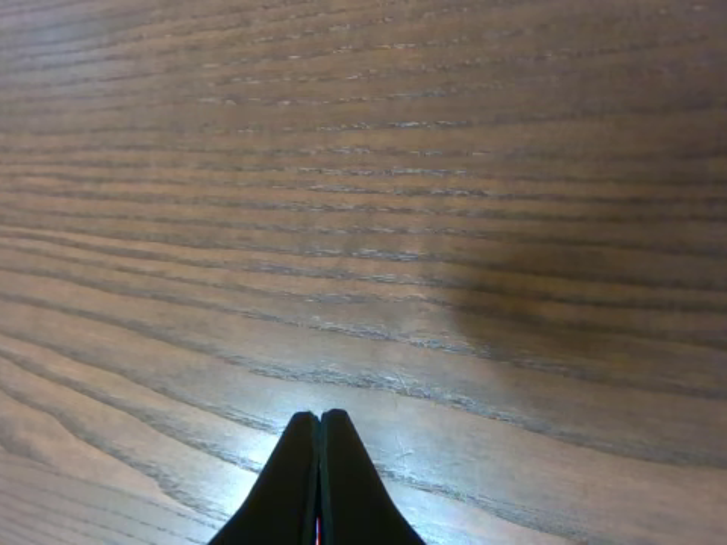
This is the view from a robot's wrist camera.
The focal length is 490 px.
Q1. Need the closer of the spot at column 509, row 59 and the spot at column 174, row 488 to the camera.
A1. the spot at column 509, row 59

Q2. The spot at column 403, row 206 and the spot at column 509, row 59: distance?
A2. 4.8 centimetres

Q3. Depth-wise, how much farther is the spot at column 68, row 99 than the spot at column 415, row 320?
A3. 4.3 centimetres

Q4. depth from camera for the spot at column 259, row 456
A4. 15.4 centimetres

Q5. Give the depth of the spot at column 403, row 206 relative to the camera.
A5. 14.2 centimetres

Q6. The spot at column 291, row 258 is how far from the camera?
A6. 15.3 centimetres

